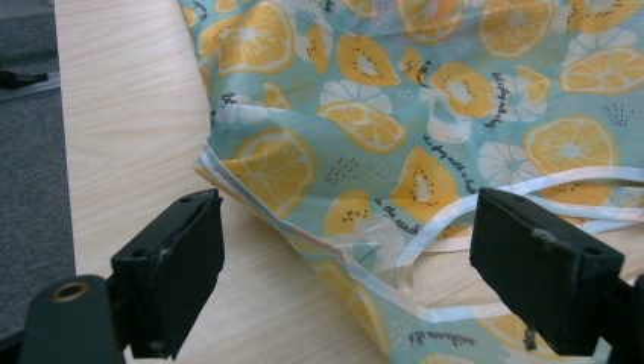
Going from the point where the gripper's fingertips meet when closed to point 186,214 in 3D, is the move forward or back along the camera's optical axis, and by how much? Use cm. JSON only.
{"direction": "back", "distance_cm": 3.3}

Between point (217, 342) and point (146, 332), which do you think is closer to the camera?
point (146, 332)

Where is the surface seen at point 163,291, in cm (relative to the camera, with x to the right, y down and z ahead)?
(-3.1, 2.2, 6.5)

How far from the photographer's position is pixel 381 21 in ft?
0.74

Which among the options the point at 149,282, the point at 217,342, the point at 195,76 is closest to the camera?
the point at 149,282

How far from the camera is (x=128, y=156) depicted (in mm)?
215

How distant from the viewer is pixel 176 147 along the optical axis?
0.22 m

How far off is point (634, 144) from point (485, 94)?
100 mm

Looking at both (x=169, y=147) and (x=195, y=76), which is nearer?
(x=169, y=147)

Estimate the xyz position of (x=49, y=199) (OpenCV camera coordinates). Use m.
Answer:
(-0.736, 0.046, 0.882)

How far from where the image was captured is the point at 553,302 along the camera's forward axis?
7.0cm

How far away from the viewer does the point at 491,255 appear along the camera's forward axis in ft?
0.29

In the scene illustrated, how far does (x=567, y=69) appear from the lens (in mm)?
244

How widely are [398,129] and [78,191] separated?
19.6 cm

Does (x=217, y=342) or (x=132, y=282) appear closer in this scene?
(x=132, y=282)

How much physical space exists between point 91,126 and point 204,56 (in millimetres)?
92

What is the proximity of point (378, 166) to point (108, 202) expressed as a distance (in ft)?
0.53

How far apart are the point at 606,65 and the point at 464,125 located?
12.1 cm

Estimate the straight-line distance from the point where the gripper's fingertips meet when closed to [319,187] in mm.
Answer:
63

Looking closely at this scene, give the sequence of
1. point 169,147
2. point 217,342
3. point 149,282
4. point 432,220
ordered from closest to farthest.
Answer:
point 149,282, point 217,342, point 432,220, point 169,147

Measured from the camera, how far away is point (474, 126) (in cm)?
22.2

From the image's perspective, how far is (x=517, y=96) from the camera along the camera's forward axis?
9.30 inches

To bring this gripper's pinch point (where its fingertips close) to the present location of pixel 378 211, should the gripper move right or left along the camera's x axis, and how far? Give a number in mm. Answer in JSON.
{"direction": "right", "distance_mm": 22}

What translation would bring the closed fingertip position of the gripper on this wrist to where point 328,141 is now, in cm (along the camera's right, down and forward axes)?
(-0.6, -2.8, 5.4)

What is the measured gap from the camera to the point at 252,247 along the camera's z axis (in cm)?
18.5

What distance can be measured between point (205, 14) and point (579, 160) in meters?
0.29

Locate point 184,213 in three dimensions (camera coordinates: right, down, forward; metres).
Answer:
(-0.034, 0.008, 0.081)
